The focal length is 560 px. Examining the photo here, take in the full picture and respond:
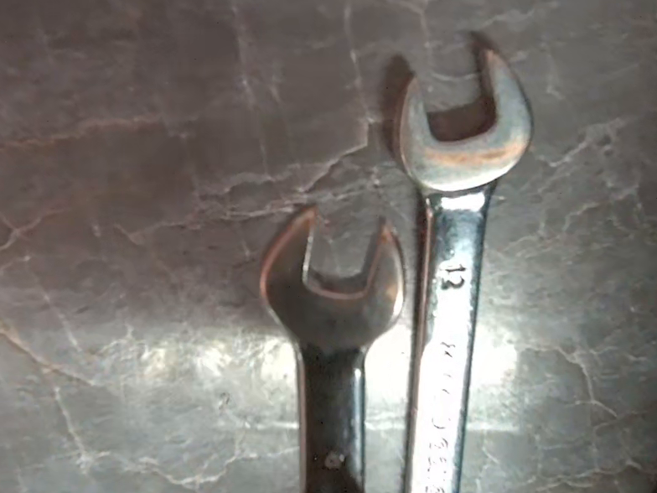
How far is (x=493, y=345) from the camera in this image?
13.0 cm

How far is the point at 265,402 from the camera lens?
134 millimetres

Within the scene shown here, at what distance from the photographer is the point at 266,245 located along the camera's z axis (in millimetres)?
121

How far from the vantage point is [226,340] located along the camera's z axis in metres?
0.128

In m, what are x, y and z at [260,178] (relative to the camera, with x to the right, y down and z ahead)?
(-0.014, -0.013, 0.117)

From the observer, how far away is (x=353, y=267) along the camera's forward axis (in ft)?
0.402

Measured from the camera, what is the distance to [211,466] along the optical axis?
13.9 cm

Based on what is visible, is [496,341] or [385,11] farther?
[496,341]

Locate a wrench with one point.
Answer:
(333, 300)

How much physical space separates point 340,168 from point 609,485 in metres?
0.102

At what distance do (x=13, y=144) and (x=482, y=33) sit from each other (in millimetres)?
95

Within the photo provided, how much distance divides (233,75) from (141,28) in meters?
0.019

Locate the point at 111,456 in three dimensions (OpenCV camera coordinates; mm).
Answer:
(-52, 47, 137)

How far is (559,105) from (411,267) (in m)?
0.043

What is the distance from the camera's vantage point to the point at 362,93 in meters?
0.112

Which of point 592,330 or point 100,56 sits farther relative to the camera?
point 592,330

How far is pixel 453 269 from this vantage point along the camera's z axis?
12.1 centimetres
